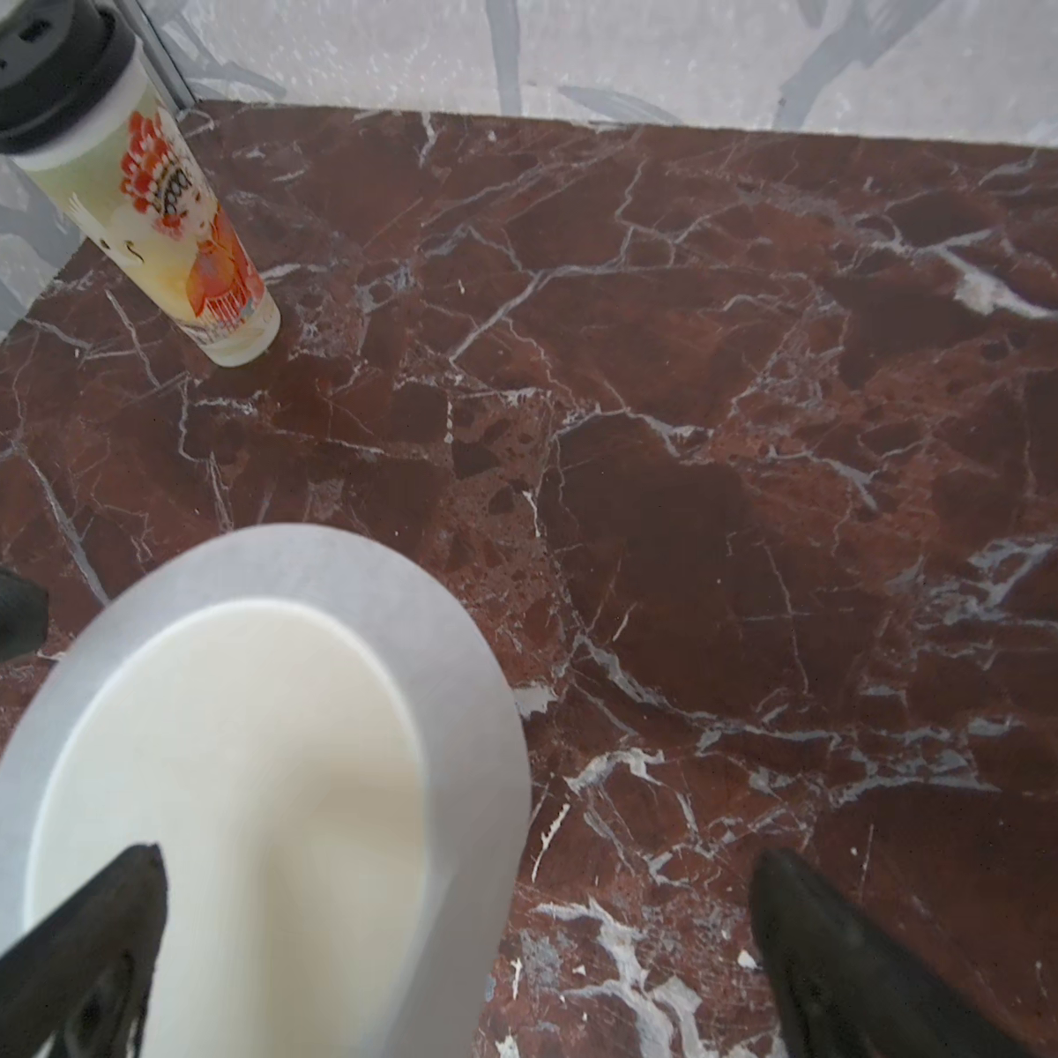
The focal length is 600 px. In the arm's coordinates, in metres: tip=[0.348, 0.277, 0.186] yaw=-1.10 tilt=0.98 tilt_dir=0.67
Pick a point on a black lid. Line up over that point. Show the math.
Black lid: at (45, 63)
Where the gripper would land: (472, 872)
Gap right in the image ≈ -0.192 m
Gap up in the image ≈ 0.300 m
Image right, in the arm's axes = (cos(yaw), sin(yaw)) = (cos(-1.10), sin(-1.10)) = (0.454, -0.891)
Image up, in the arm's axes = (-sin(yaw), cos(yaw)) = (0.891, 0.454)
Move = gap right · image right + gap up · image up = -0.192 · (0.454, -0.891) + 0.300 · (0.891, 0.454) = (0.180, 0.307) m
Target = tip + move = (0.348, 0.277) + (0.180, 0.307) = (0.528, 0.584) m
Distance to move = √(0.180² + 0.307²) = 0.356 m
Lined up to begin with (within 0.02 m)? 0.356 ≥ 0.02, so no
